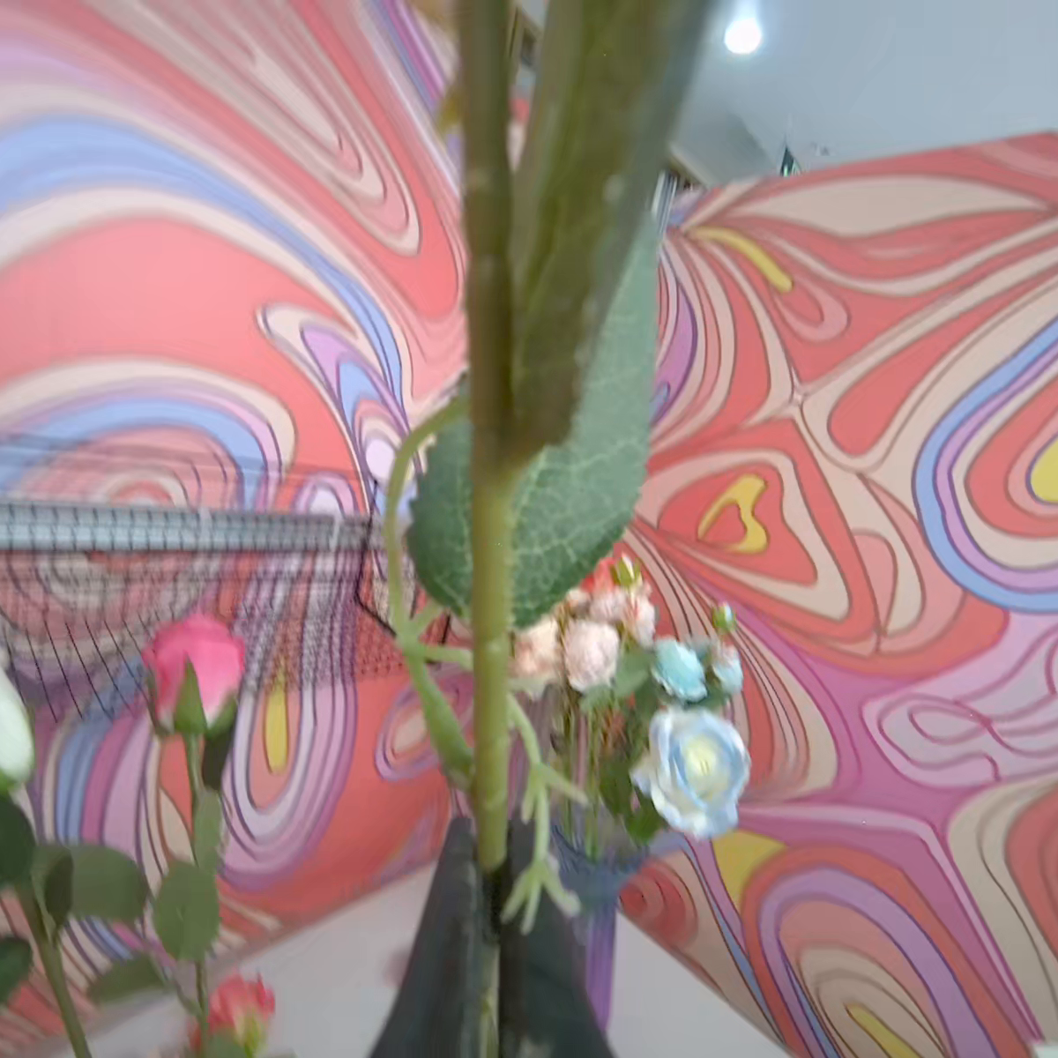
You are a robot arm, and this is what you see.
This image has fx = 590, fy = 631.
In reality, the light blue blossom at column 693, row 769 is 0.070 meters wide.
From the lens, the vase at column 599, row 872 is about 0.560 meters away.
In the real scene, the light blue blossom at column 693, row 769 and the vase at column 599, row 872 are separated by 0.202 meters, point to point.
